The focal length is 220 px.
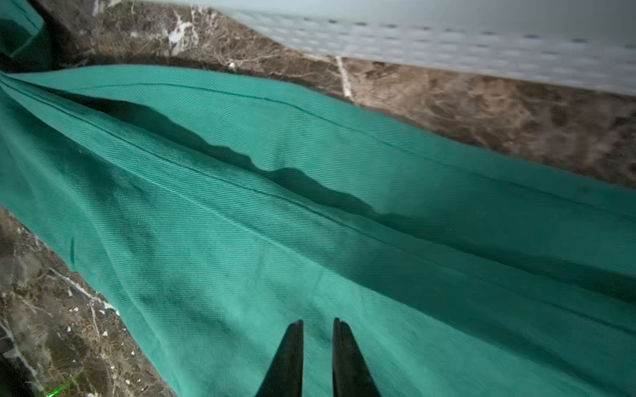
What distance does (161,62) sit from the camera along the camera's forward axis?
0.187m

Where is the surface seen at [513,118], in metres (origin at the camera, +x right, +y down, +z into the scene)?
(0.106, -0.042, 0.118)

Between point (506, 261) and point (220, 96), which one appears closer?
point (506, 261)

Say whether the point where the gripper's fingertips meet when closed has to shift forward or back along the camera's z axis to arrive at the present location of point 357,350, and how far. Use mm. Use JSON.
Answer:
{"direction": "back", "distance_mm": 22}

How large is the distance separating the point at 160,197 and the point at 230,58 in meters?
0.111

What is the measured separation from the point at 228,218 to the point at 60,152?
0.158 m

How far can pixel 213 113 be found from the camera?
0.539 feet

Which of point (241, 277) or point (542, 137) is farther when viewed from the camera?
point (241, 277)

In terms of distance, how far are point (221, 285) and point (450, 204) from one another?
0.157 m

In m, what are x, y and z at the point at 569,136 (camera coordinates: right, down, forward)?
(0.127, -0.031, 0.110)

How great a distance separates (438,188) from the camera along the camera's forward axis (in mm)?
128

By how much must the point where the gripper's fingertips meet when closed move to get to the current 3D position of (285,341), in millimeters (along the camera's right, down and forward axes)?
(-11, -5, -17)

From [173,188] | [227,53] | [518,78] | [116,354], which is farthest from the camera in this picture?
[116,354]

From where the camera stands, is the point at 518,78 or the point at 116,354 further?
the point at 116,354

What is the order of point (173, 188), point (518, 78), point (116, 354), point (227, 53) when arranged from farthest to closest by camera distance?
point (116, 354)
point (227, 53)
point (173, 188)
point (518, 78)

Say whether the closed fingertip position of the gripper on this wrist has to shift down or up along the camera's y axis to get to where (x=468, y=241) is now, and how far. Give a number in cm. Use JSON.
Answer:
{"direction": "up", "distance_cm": 3.0}

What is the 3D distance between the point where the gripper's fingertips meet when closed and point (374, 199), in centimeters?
7.7

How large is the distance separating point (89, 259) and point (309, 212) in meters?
0.192

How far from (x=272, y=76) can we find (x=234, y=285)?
142 millimetres

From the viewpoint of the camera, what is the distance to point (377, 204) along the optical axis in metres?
0.138

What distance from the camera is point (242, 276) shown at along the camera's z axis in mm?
152

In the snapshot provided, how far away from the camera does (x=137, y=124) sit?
0.581 ft

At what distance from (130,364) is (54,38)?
0.340m

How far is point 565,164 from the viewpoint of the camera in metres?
0.111

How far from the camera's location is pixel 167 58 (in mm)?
185

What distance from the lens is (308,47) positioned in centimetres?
13.7

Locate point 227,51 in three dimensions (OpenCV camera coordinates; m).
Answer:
(-0.066, -0.108, 0.169)
